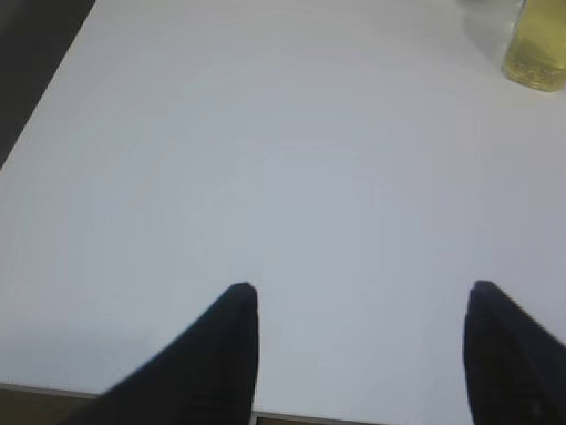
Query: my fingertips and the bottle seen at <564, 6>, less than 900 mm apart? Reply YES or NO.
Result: YES
